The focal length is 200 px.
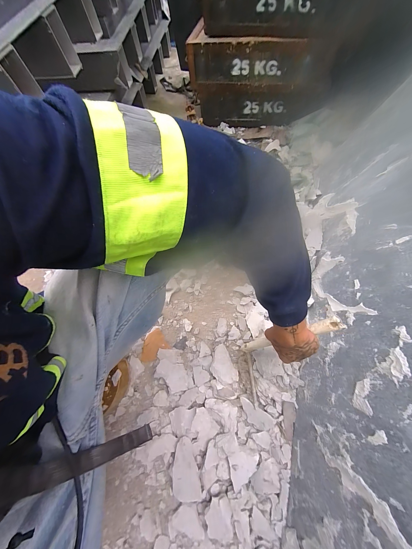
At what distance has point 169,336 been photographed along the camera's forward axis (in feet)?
1.792

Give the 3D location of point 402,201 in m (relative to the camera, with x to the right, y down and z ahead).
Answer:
(0.402, -0.149, 0.401)

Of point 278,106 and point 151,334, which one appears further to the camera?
point 278,106

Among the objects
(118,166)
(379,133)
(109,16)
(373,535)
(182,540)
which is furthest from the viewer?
(109,16)

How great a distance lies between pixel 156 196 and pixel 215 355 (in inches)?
18.40

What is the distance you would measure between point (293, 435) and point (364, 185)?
63.7cm

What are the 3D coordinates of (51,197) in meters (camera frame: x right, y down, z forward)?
(-0.074, -0.037, 0.093)

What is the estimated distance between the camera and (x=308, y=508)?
0.358m

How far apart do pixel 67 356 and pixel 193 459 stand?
36.9 centimetres

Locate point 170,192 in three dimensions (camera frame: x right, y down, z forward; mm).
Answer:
(-22, -52, 124)

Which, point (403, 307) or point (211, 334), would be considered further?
point (211, 334)

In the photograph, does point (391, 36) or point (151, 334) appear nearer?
point (151, 334)

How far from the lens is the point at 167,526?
1.296 ft

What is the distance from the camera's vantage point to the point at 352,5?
0.578 meters

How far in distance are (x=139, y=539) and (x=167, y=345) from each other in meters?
0.366

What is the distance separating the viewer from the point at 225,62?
725 millimetres

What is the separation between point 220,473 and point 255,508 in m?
0.084

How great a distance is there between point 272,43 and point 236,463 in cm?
123.3

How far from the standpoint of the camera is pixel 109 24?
76.0cm

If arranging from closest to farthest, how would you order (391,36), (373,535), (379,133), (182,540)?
1. (373,535)
2. (182,540)
3. (379,133)
4. (391,36)

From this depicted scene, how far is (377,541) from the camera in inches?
10.36

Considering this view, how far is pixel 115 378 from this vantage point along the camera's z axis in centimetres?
44.9

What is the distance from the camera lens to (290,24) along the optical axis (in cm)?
63.0
